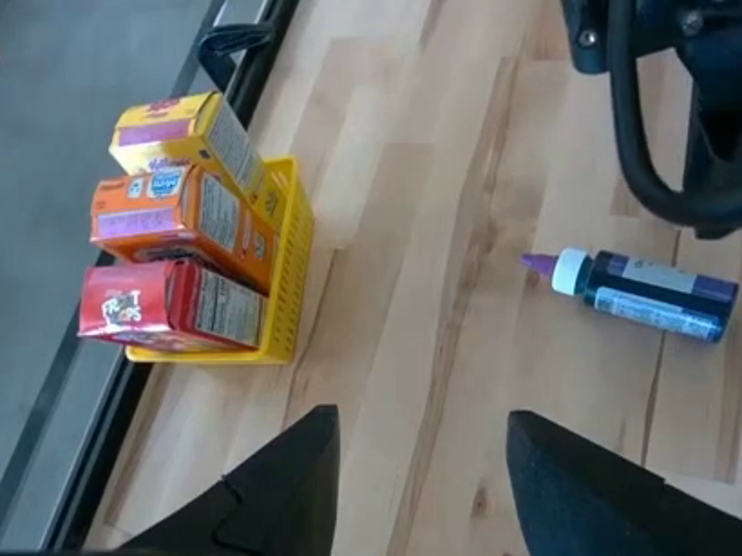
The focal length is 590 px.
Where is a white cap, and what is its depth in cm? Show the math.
Pixel: (565, 278)
Edges: (560, 293), (576, 248)
Span in the image = √((576 − 560)² + (293 − 248)²) = 48 px
Actual span ≈ 2.8 cm
Distance from the camera = focal length × actual span / span in the image = 590 × 2.8 / 48 = 34.4 cm
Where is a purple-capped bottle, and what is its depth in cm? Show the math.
Pixel: (665, 297)
Edges: (521, 260), (729, 314)
Span in the image = √((729 − 521)² + (314 − 260)²) = 215 px
Actual span ≈ 11.8 cm
Distance from the camera = focal length × actual span / span in the image = 590 × 11.8 / 215 = 32.4 cm
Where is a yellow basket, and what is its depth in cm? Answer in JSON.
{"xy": [286, 288], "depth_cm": 40.6}
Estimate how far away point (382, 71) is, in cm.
49.4
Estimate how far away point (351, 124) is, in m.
0.484
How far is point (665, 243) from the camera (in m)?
0.361
